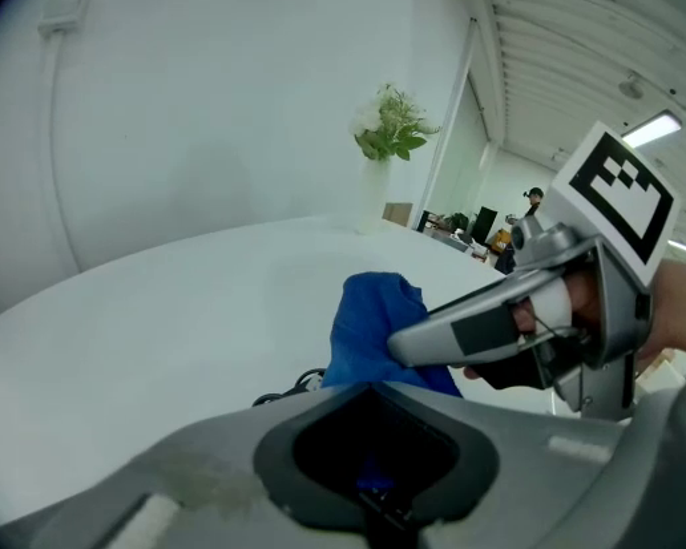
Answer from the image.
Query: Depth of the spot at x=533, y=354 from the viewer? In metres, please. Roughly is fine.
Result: 0.09 metres, roughly.
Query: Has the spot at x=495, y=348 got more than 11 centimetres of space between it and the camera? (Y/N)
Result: N
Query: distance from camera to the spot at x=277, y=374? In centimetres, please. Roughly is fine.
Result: Roughly 16 centimetres.
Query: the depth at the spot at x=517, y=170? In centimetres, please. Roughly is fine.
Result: Maybe 317 centimetres.
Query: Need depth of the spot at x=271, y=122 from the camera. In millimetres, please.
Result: 472 millimetres.
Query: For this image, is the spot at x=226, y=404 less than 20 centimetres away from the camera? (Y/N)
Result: Y
